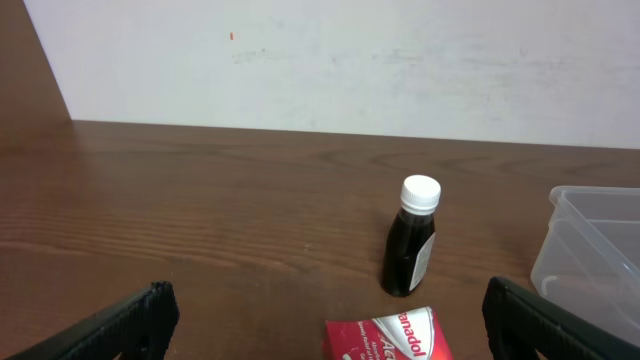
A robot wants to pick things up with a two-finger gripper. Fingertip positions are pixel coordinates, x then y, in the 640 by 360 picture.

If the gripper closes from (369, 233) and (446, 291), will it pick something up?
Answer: No

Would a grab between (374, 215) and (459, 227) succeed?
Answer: Yes

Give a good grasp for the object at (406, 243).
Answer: [[385, 210], [447, 224]]

